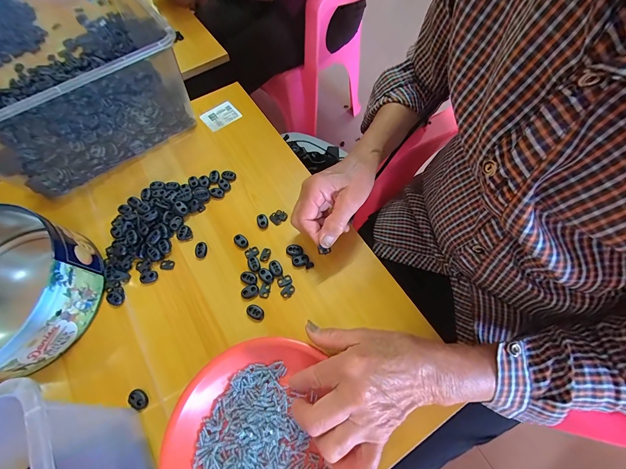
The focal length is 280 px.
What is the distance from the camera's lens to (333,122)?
1.086m

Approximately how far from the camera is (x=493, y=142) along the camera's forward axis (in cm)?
21.5

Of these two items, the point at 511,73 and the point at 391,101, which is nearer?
the point at 511,73

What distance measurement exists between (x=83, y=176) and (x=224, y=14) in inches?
21.57

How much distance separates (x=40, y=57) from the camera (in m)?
0.557

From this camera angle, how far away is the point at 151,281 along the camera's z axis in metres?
0.360

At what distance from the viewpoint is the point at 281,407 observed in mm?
295

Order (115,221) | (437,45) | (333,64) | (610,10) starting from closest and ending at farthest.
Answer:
(610,10) → (437,45) → (115,221) → (333,64)

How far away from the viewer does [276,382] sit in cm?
30.6

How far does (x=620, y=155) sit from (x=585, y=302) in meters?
0.186

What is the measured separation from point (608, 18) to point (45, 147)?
601mm

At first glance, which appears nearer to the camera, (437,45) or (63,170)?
(437,45)

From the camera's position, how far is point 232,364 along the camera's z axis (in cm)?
30.3

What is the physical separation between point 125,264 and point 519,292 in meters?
0.489

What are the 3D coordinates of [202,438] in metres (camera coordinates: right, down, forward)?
(-0.111, 0.206, 0.283)

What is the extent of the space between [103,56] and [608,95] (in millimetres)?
703

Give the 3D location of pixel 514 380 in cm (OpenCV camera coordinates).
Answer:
(18.0, 13.1, 25.0)

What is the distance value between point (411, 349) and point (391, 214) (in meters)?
0.248

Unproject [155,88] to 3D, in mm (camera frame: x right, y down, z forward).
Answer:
(-272, -253, 485)

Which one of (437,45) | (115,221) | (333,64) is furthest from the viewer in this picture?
(333,64)

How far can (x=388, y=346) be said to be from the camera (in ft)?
0.847

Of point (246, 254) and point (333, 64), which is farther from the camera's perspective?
point (333, 64)

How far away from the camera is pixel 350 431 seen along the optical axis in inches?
9.19
